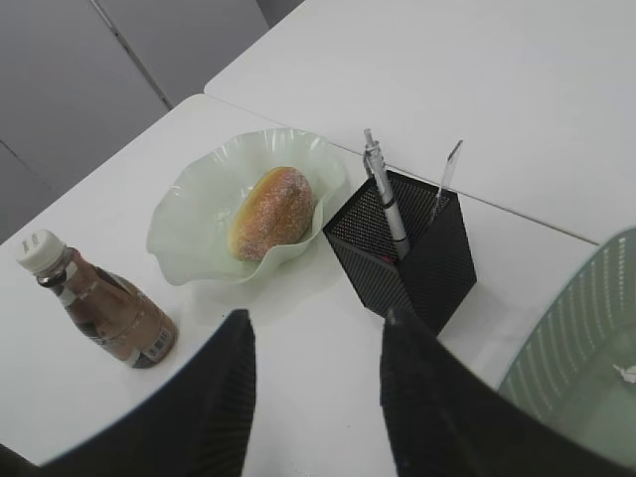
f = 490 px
If the robot picked up the brown coffee bottle at [104, 305], it would carry it to the silver pen at [374, 161] by moving it to the right in the frame.
Considering only the image's vertical axis, the way the pen holder at [429, 283] lies from the silver pen at [374, 161] is down.
To get the pen holder at [429, 283] to the position of the brown coffee bottle at [104, 305], move it in camera terms 0.26 m left, 0.03 m down and 0.06 m forward.
